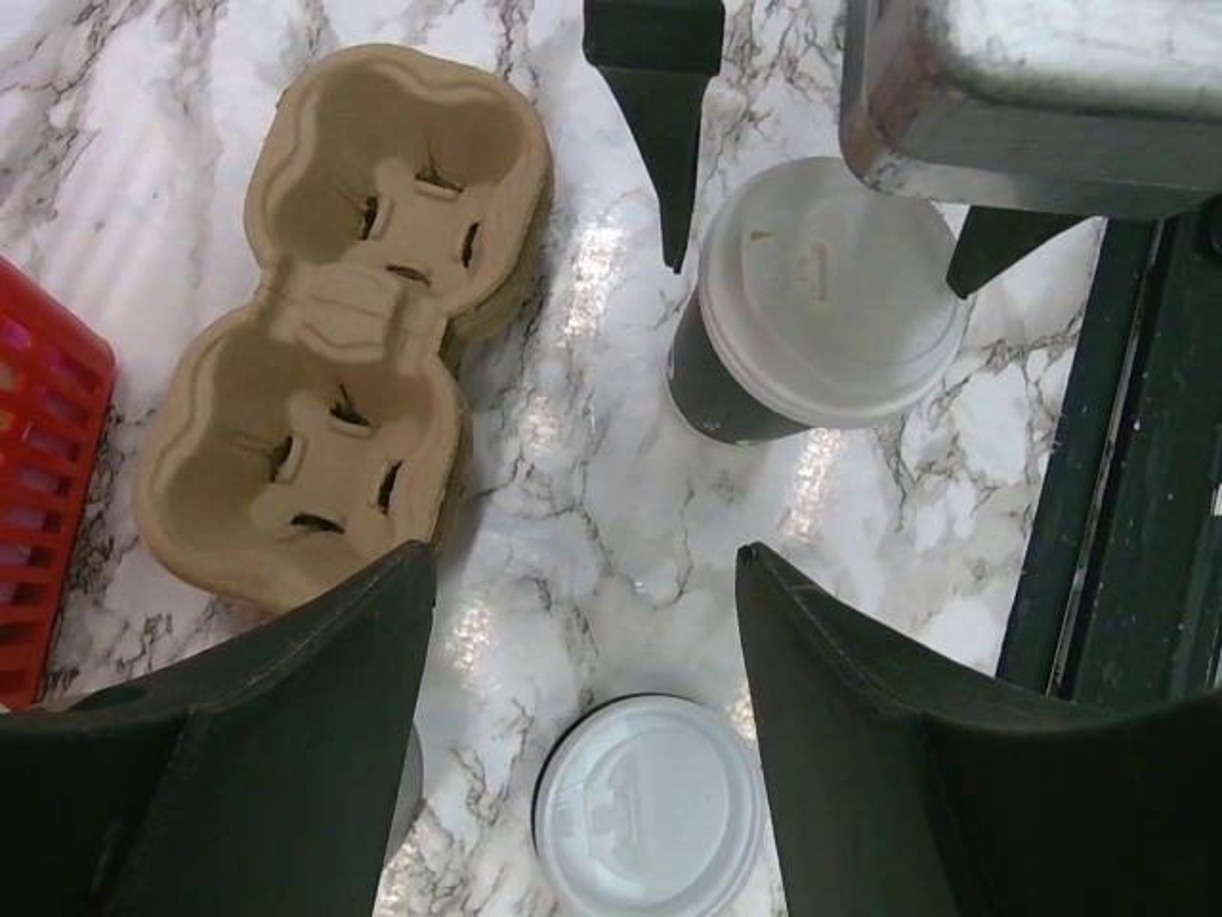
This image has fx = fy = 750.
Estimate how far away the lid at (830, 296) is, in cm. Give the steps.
Physical span ~ 8.5 cm
Endpoints: (706, 237), (954, 356)
Span in pixels = sqrt((954 - 706)**2 + (356 - 237)**2) = 275 px
Distance = focal length * physical span / span in pixels = 750 * 8.5 / 275 = 23.2 cm
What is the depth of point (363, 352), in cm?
26.7
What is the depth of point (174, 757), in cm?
6.2
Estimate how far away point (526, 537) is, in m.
0.33
